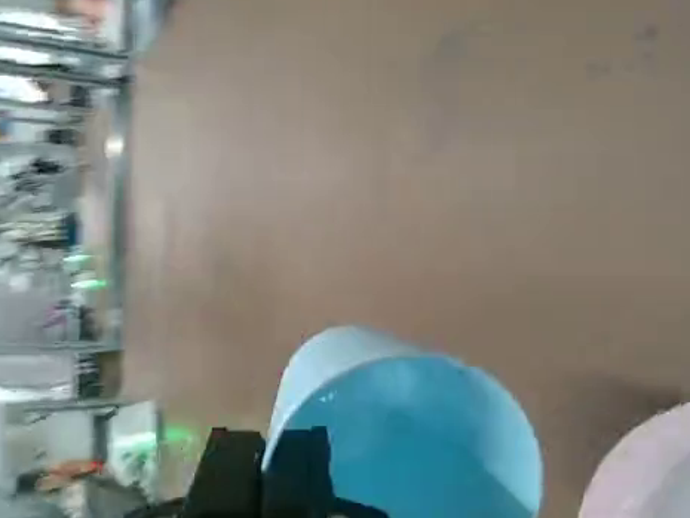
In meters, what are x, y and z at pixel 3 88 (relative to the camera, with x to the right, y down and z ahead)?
(-2.435, -1.221, 3.952)

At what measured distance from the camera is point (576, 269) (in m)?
0.298

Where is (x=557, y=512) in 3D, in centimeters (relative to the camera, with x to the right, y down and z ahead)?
(11.1, 13.3, 30.3)

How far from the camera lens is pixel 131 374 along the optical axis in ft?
5.768

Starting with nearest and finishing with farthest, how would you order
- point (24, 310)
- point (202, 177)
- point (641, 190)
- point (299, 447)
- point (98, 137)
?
point (299, 447) → point (641, 190) → point (202, 177) → point (98, 137) → point (24, 310)

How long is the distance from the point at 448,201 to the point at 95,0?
2.810 m

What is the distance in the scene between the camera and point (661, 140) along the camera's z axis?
0.262 meters

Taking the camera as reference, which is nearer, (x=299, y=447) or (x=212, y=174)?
(x=299, y=447)

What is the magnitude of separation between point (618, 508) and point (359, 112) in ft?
1.166

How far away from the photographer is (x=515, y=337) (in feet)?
1.095

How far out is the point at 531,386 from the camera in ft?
1.054

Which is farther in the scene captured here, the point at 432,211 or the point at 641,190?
the point at 432,211

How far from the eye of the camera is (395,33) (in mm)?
452

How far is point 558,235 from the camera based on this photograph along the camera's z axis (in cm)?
30.9

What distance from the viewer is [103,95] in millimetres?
2790

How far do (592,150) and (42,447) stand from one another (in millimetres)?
1212

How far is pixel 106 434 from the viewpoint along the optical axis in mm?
1227

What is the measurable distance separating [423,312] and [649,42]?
8.35 inches

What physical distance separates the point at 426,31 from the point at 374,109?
8.1 centimetres

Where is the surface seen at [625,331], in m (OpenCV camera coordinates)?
(0.130, 0.034, 0.273)

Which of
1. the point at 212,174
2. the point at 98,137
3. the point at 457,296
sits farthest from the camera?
the point at 98,137

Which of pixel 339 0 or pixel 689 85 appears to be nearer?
pixel 689 85

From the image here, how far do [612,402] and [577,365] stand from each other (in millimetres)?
25
